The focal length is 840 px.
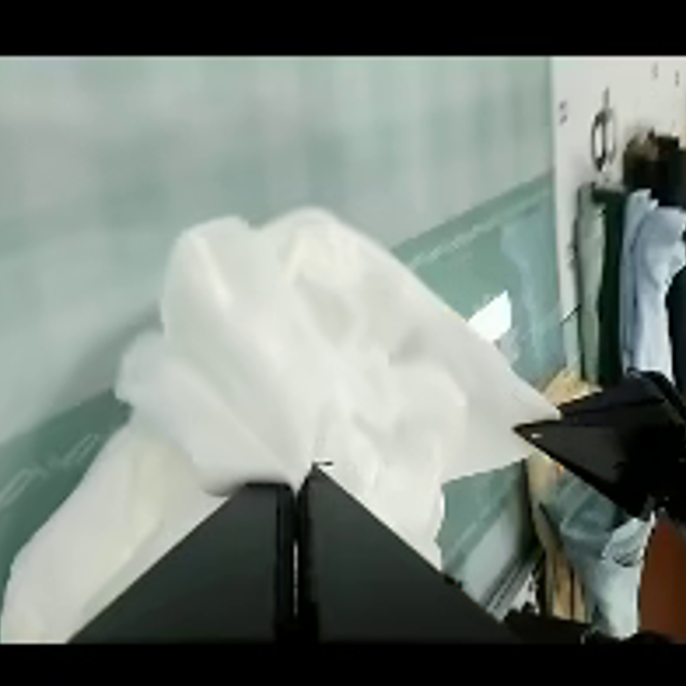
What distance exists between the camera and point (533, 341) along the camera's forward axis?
773 millimetres

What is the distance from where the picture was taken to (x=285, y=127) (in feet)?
1.447

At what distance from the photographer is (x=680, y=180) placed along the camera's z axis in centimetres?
101.0

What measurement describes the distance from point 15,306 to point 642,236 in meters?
0.729

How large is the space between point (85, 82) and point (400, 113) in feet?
0.851

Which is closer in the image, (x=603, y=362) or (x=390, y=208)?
(x=390, y=208)

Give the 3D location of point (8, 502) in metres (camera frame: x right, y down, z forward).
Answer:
(-0.130, 0.062, 0.320)

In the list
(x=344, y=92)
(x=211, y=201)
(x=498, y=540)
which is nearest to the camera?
(x=211, y=201)

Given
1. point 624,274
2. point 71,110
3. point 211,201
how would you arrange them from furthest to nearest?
1. point 624,274
2. point 211,201
3. point 71,110

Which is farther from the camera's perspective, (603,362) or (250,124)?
(603,362)

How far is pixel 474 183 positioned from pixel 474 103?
0.059 metres

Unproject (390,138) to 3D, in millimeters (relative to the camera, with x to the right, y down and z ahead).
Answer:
(30, -129, 535)

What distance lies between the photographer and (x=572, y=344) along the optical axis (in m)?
0.864

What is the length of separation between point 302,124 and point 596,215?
524 mm

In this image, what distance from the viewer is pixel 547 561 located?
2.572 feet

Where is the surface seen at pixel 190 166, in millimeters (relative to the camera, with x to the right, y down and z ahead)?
(-70, -81, 384)

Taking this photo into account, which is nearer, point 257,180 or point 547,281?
point 257,180

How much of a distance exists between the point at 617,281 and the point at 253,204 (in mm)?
587

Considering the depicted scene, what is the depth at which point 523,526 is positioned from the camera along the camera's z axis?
0.768m

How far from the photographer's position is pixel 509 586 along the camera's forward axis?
0.736m

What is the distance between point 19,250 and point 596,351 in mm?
714

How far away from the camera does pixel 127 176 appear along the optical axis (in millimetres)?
353

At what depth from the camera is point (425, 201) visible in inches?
23.07
